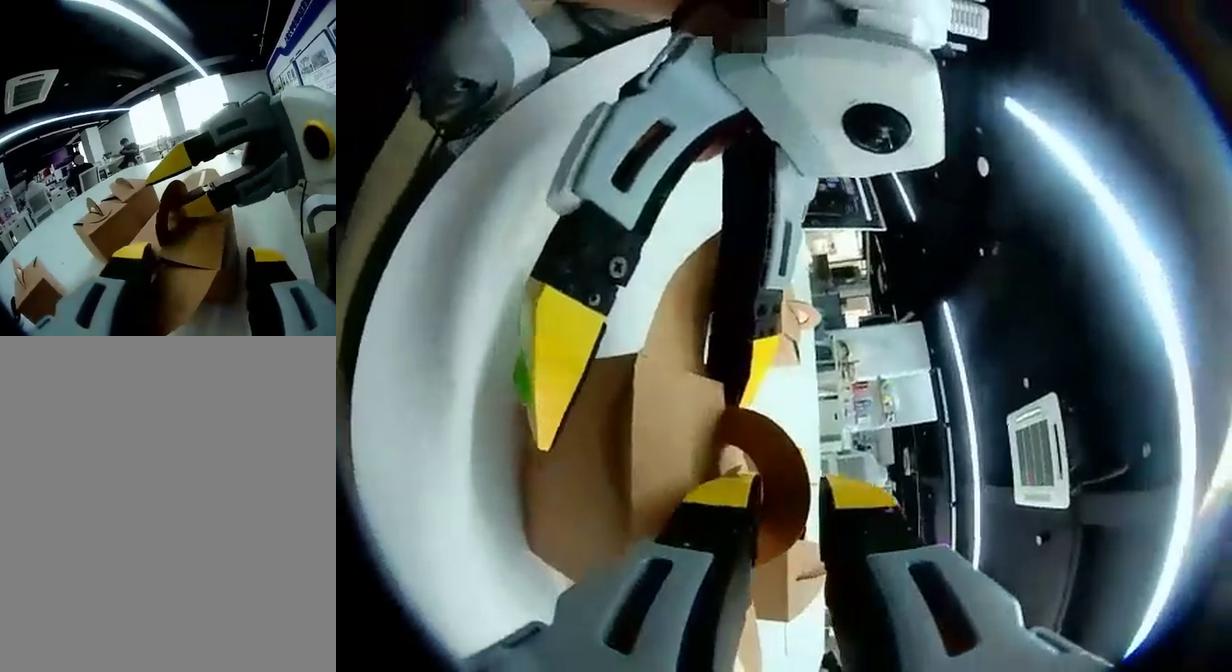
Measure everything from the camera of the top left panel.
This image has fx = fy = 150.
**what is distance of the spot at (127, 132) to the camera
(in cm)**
550.3 cm

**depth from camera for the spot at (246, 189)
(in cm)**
11.2 cm

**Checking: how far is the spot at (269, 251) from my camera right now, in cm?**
7.2 cm

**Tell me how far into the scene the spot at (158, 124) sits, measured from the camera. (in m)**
4.933 m

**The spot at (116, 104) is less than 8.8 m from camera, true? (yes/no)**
Yes

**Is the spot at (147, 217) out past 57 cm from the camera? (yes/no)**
No

